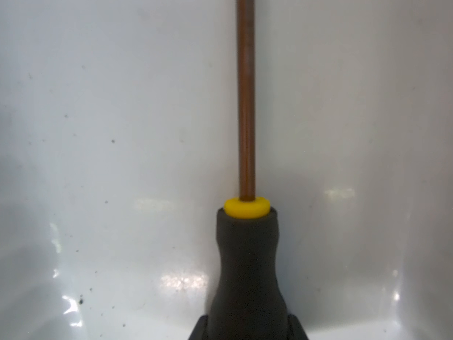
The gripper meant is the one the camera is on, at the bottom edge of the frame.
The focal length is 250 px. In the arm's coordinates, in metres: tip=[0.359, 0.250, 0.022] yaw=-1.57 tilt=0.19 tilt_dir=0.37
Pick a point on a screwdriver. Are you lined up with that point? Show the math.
Screwdriver: pixel (248, 271)
Spot straight below the gripper: (257, 332)
Offset right in the picture ≈ -0.002 m
Offset up in the picture ≈ 0.032 m
Picture right, in the arm's axes = (cos(yaw), sin(yaw)) = (cos(-1.57), sin(-1.57)) = (0.001, -1.000)
Picture up, in the arm's axes = (-sin(yaw), cos(yaw)) = (1.000, 0.001)
Move = offset right * picture right + offset up * picture up = -0.002 * (0.001, -1.000) + 0.032 * (1.000, 0.001) = (0.032, 0.002) m
New position = tip + move = (0.359, 0.250) + (0.032, 0.002) = (0.391, 0.252) m
Length of the move = sqrt(0.032^2 + 0.002^2) = 0.032 m
Lined up (within 0.02 m)? 0.032 >= 0.02, so no
